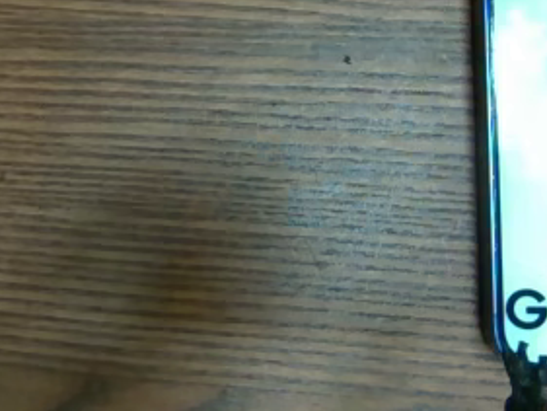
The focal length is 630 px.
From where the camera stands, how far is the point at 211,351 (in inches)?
6.07

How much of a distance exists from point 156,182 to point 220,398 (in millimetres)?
55

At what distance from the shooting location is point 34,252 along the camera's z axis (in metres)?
0.153

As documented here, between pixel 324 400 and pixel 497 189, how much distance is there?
0.064 m

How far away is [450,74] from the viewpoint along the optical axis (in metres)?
0.161

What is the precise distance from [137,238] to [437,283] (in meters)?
0.073

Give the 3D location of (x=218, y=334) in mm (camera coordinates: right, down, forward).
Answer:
(-14, 31, 155)

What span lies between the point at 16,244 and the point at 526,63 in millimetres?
130

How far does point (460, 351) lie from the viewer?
0.158 meters

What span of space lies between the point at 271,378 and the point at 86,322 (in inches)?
1.87

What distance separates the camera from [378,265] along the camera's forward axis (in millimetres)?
158

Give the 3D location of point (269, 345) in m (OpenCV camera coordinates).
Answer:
(-0.002, 0.034, 0.155)

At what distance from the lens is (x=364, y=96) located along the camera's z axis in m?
0.159

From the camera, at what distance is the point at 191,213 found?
15.6cm

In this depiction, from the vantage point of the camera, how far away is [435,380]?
15.7 centimetres

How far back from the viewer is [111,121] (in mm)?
156

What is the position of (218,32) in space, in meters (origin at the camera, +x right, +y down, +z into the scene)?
(-0.014, -0.043, 0.158)
